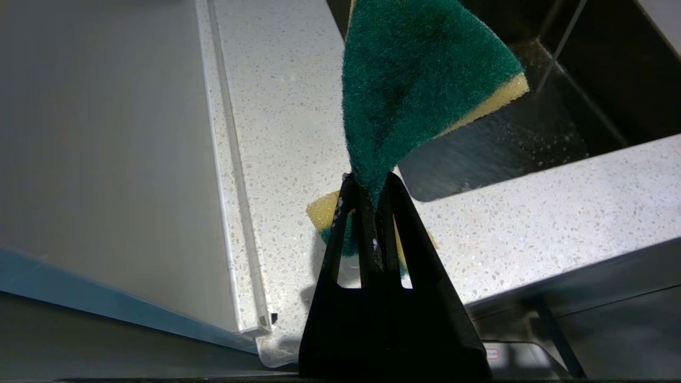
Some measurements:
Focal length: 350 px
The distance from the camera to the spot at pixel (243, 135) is 39.3 centimeters.
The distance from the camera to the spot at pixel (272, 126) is 39.9 centimeters.
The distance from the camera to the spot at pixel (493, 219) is 34.1 centimeters.
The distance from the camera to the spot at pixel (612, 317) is 78.1 centimeters.
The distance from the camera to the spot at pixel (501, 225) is 33.7 centimeters.
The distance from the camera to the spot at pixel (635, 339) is 73.6 centimeters.
